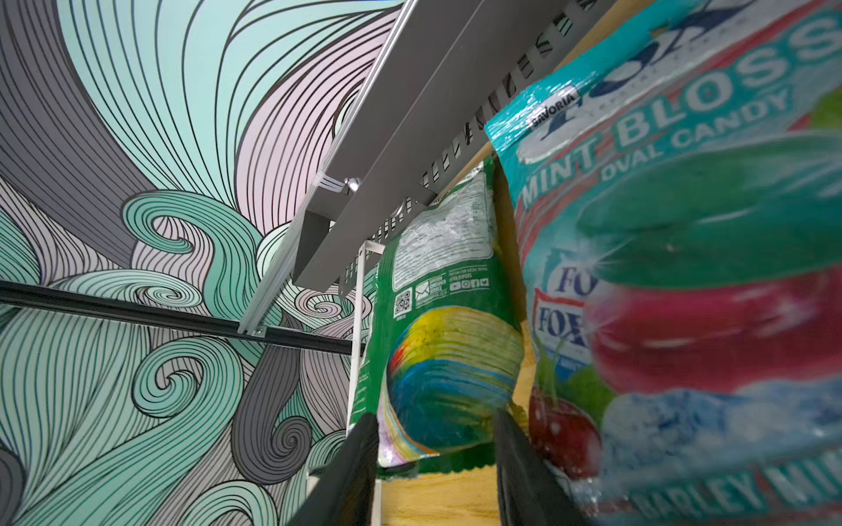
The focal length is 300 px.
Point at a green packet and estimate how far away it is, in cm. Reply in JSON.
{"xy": [440, 369], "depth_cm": 11.1}
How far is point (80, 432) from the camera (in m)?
0.52
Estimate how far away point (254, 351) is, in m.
0.73
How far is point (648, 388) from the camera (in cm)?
6.4
